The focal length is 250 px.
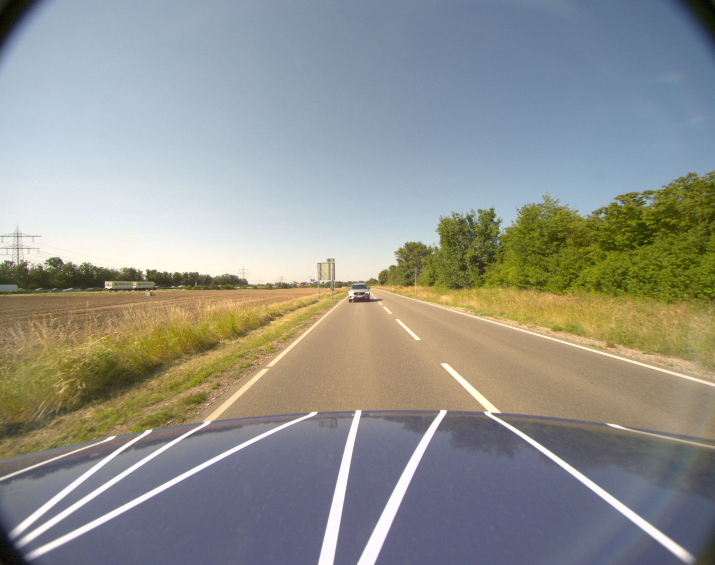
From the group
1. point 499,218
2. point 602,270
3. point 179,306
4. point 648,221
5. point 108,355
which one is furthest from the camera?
point 179,306

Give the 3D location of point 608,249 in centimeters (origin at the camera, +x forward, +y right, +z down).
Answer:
(1058, 1051, -151)

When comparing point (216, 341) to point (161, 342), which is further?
point (216, 341)

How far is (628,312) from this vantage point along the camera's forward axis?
23.6 feet

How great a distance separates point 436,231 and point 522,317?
46.7ft

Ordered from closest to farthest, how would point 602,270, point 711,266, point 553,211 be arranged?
point 711,266
point 602,270
point 553,211

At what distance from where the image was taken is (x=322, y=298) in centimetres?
2906

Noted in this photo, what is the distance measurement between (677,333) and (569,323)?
2.07 meters

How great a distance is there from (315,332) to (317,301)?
616 inches

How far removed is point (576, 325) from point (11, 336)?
24.0 metres

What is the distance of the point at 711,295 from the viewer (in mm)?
6754

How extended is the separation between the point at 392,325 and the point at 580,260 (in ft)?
29.7

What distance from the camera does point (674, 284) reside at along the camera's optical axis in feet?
24.8

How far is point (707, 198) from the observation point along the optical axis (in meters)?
7.34

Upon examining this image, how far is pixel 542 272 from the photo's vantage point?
13.0 m

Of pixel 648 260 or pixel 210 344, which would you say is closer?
pixel 210 344

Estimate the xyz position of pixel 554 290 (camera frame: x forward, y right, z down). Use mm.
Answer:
(12352, 9642, 270)

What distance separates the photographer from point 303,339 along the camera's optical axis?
25.9ft

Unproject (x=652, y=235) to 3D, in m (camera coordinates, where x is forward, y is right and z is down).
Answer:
(8.94, 10.44, -1.76)

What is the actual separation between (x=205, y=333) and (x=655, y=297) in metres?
14.4

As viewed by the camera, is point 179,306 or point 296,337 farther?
point 179,306

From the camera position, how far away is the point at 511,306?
10.9 metres

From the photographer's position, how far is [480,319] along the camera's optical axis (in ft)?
35.2
